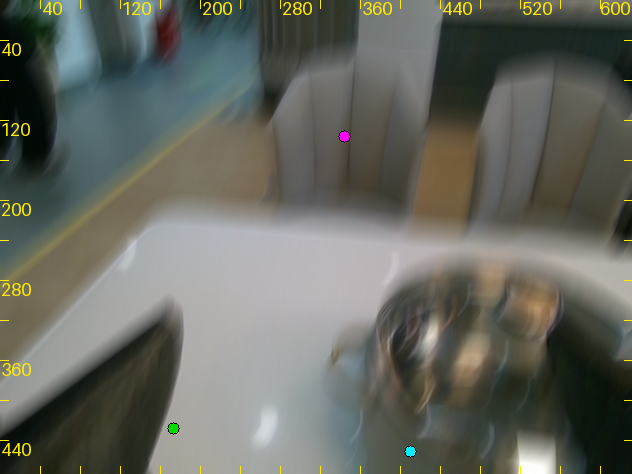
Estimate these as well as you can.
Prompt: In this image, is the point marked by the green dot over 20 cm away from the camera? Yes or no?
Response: yes

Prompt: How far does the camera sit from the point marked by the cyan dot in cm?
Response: Close to 31.7 cm.

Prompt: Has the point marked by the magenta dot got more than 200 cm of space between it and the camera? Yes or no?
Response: no

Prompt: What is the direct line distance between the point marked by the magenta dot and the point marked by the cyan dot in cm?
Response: It's about 123.9 cm.

